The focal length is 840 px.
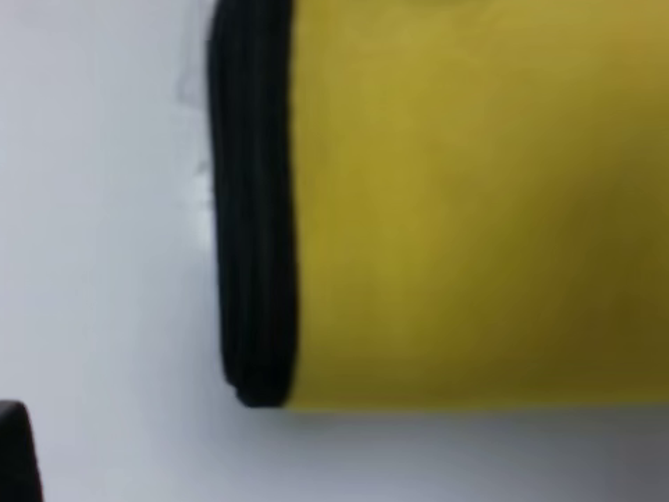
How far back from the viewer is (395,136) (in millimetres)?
214

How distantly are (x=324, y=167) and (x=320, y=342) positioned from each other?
4.4 centimetres

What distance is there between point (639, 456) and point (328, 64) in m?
0.161

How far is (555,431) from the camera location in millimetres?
266

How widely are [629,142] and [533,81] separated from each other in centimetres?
3.1

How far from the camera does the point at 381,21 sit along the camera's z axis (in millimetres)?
213

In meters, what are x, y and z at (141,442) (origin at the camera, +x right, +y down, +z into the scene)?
(-0.055, 0.054, 0.241)

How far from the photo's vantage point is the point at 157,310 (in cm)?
23.7

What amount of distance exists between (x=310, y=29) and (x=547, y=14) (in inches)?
2.42

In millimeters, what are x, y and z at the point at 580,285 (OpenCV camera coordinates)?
(65, 9, 223)

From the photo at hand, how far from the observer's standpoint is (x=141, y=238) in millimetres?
234

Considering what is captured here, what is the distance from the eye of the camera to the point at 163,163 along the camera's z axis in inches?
9.17

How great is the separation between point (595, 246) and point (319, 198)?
2.93 inches

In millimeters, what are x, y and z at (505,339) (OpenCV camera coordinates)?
(45, 23, 221)

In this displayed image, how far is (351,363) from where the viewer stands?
21.7 cm

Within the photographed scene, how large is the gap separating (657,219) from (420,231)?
6.4 cm

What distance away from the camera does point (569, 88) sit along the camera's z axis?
8.66 inches

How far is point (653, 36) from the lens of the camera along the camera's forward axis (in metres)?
0.222
